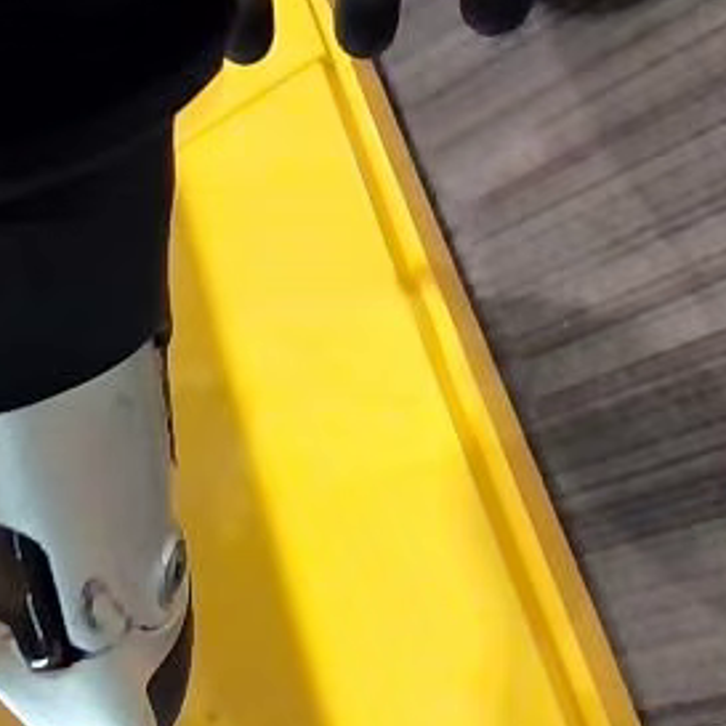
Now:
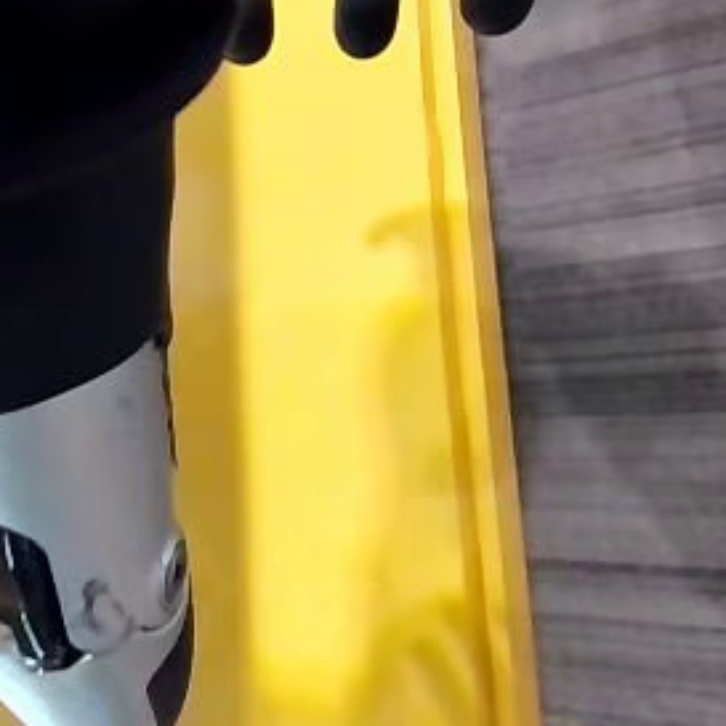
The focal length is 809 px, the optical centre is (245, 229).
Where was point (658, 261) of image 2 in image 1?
[673, 357]
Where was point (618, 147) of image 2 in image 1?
[596, 253]
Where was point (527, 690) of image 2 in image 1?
out of view
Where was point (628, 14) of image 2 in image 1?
[564, 128]
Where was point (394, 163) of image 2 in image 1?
[387, 336]
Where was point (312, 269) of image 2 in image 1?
[335, 463]
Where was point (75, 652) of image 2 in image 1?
on the gripper
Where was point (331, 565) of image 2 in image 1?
out of view
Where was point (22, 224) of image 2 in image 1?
on the gripper
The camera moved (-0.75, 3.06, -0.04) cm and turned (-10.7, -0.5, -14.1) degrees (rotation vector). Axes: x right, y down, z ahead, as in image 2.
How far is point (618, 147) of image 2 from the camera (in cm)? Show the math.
Match in image 1: (596, 253)
Lens distortion: small
Corrected for the turn = (596, 253) rotated by (10.7, 0.5, 14.1) degrees = (607, 189)
Shift in y = 189 - 147 = 42 px
Pixels from centre = 189 - 229 = -40 px
Depth = (focal length * move down - pixels from centre * move ahead) / shift = (809 * 3.06 - (-40) * (-0.04)) / 42 = (2475.54 - 1.6) / 42 = 2473.94 / 42 = 58.9 cm
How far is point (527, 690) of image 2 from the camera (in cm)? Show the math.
Match in image 1: out of view, so can't triangulate
Estimated depth ~ 40.7 cm
